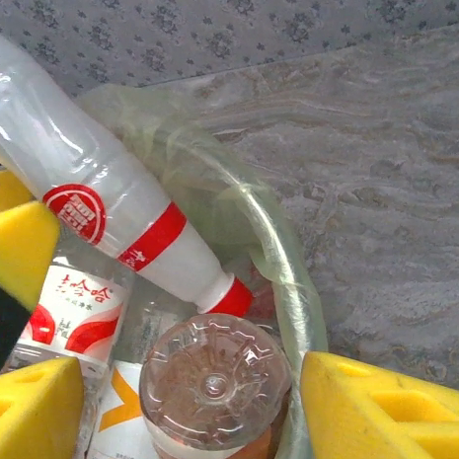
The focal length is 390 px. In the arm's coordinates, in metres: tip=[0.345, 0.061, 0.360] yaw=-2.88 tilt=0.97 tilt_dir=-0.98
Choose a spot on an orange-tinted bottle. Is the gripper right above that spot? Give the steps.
Orange-tinted bottle: pixel (211, 386)
Where the gripper would land: (248, 384)
Offset right in the picture ≈ -0.013 m
Offset up in the picture ≈ -0.001 m
Picture right, in the arm's axes = (cos(yaw), sin(yaw)) = (cos(-2.88), sin(-2.88)) = (-0.966, -0.259)
Picture up, in the arm's axes = (-sin(yaw), cos(yaw)) = (0.259, -0.966)
Move = offset right × picture right + offset up × picture up = -0.013 × (-0.966, -0.259) + (-0.001) × (0.259, -0.966) = (0.012, 0.004) m
Target = tip + move = (0.345, 0.061) + (0.012, 0.004) = (0.357, 0.065) m
Length of the move = √(0.012² + 0.004²) = 0.013 m
Lined up (within 0.02 m)? 0.013 < 0.02, so yes
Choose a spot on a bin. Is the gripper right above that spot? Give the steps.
Bin: pixel (280, 258)
Where the gripper would land: (248, 384)
Offset right in the picture ≈ 0.014 m
Offset up in the picture ≈ 0.047 m
Picture right, in the arm's axes = (cos(yaw), sin(yaw)) = (cos(-2.88), sin(-2.88)) = (-0.966, -0.259)
Picture up, in the arm's axes = (-sin(yaw), cos(yaw)) = (0.259, -0.966)
Move = offset right × picture right + offset up × picture up = 0.014 × (-0.966, -0.259) + 0.047 × (0.259, -0.966) = (-0.001, -0.049) m
Target = tip + move = (0.345, 0.061) + (-0.001, -0.049) = (0.344, 0.012) m
Length of the move = √((-0.001)² + (-0.049)²) = 0.049 m
Lined up (within 0.02 m)? 0.049 ≥ 0.02, so no
